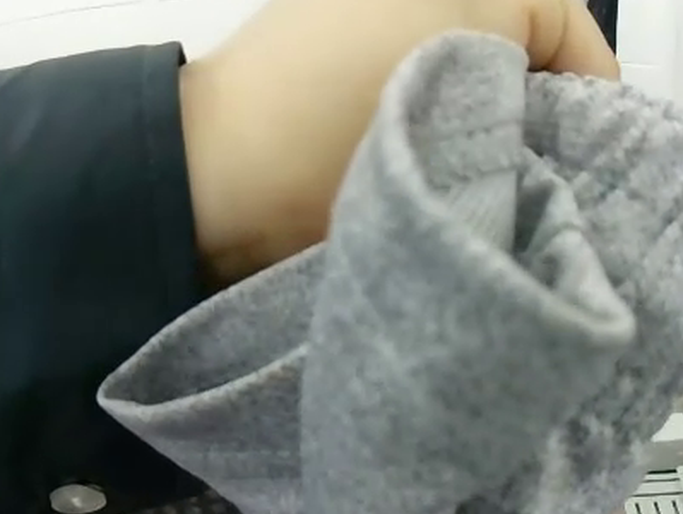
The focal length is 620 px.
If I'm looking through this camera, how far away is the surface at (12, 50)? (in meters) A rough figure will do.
around 1.74 meters
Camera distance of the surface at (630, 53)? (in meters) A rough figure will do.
around 1.46 meters
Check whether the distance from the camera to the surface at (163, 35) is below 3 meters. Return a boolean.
true
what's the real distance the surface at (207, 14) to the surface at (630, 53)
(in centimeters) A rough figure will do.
around 117 centimeters
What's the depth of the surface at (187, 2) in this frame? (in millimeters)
around 1629 millimeters
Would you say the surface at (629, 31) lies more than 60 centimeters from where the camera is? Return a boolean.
true
